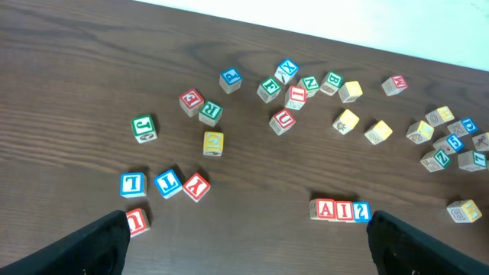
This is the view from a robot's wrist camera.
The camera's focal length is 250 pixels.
- the red-faced cube at (195, 186) separation from fingertips: 0.28 meters.
- gripper approach offset of the block at (141, 123): 0.28 meters.
- the block at (141, 123) L-R distance from jaws: 0.16 meters left.
